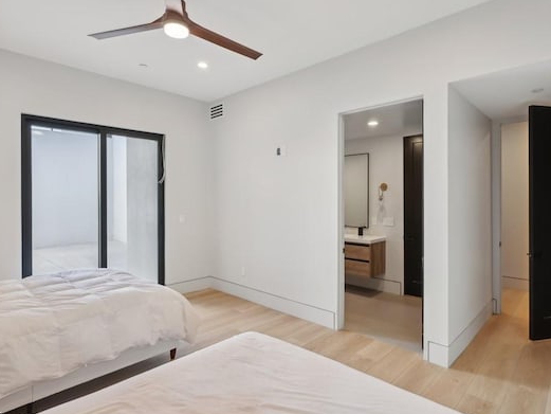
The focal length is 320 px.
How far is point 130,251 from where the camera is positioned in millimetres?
4569

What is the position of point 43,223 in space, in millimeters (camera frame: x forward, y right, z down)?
(3838, -2733, 199)

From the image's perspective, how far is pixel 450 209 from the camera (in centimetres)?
273

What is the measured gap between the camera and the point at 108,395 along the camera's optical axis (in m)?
1.27

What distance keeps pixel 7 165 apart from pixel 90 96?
3.92 ft

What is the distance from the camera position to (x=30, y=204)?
364 centimetres

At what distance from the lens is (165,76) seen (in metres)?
4.08

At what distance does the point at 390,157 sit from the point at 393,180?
37 centimetres

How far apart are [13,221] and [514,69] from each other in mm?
4873

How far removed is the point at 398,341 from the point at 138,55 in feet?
13.3

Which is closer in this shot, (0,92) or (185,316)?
(185,316)

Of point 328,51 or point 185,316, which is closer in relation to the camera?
point 185,316

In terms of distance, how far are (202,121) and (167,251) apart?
2093mm

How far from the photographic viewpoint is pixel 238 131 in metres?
4.71

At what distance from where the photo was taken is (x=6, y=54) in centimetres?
340

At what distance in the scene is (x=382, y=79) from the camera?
309 centimetres

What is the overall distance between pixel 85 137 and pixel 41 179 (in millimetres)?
727

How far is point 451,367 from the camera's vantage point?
8.83 feet

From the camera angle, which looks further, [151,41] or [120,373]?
[151,41]

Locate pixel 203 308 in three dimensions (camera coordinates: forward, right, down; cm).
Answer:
(423, -94, 133)

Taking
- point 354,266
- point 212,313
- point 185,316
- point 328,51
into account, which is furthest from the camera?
point 354,266

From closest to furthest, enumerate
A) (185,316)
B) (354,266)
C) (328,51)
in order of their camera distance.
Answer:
(185,316) → (328,51) → (354,266)

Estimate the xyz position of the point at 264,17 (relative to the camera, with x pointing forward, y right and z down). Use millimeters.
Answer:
(2727, -88, -1620)
